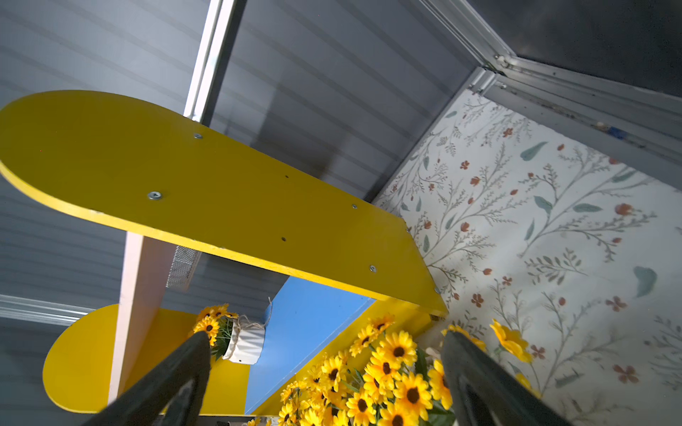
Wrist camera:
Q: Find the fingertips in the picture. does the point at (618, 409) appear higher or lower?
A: Lower.
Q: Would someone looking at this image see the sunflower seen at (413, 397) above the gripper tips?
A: No.
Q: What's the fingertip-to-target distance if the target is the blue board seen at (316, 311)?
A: Around 13.9 inches.
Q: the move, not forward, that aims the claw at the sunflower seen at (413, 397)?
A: 3.2 inches right / 6.8 inches down.
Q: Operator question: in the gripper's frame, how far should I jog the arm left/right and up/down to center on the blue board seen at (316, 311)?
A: 1.1 inches left / 10.0 inches down.
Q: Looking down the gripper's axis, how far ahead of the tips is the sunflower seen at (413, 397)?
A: Around 2.8 inches.
